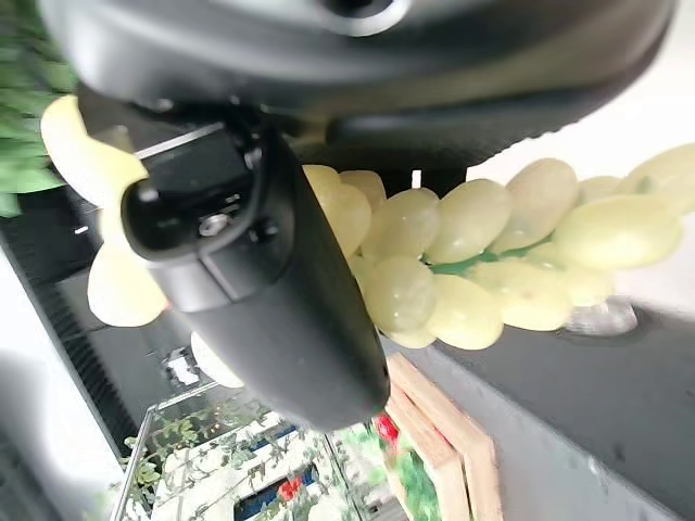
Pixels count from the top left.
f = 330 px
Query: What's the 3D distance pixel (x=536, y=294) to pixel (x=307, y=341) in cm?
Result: 7.8 centimetres.
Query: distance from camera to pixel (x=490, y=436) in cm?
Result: 60.4 centimetres.
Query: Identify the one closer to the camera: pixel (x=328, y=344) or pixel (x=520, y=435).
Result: Pixel (x=328, y=344).
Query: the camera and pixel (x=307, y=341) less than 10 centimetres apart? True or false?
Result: True.
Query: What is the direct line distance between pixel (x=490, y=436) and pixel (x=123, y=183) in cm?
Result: 70.0 centimetres.
